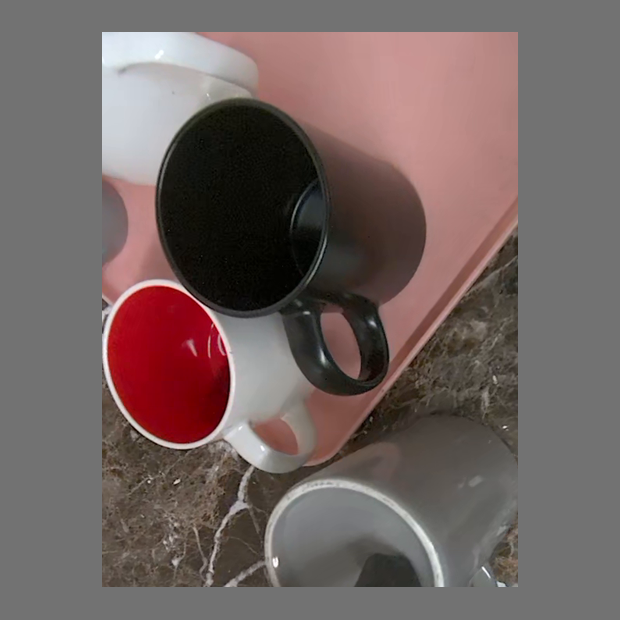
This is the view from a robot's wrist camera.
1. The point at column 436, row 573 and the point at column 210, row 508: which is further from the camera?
Comparing the point at column 210, row 508 and the point at column 436, row 573, the more distant object is the point at column 210, row 508.
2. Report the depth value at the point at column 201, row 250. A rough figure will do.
The point at column 201, row 250 is at a depth of 0.26 metres.
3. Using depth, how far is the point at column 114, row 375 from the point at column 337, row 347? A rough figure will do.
In the real scene, the point at column 114, row 375 and the point at column 337, row 347 are separated by 0.12 metres, point to point.
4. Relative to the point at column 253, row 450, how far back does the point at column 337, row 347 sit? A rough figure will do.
Taking the point at column 253, row 450 as the reference, the point at column 337, row 347 is farther away by 0.05 metres.
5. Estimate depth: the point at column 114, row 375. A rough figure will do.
The camera depth at the point at column 114, row 375 is 0.29 metres.
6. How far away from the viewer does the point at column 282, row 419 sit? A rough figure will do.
The estimated depth of the point at column 282, row 419 from the camera is 0.31 metres.
